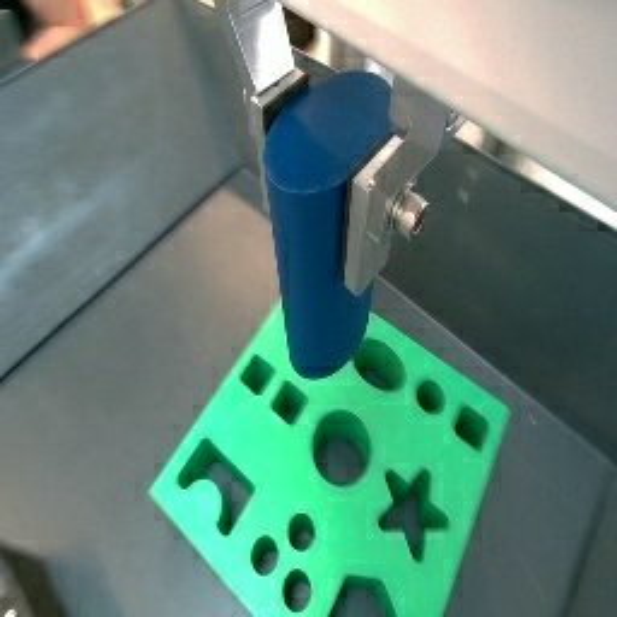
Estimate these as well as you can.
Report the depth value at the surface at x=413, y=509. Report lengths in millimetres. The depth is 345 mm.
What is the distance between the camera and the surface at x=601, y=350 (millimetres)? 332 mm.
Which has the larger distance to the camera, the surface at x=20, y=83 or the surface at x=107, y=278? That's the surface at x=107, y=278.
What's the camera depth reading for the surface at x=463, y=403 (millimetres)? It's 345 mm away.
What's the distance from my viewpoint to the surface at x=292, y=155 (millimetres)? Its depth is about 116 mm.
